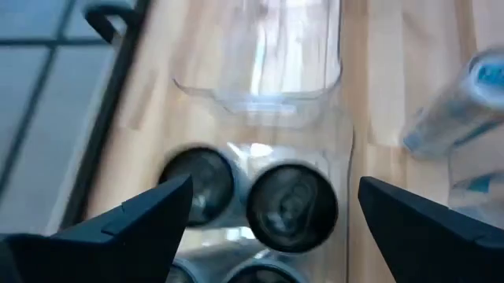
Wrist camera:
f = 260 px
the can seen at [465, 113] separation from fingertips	18.4 centimeters
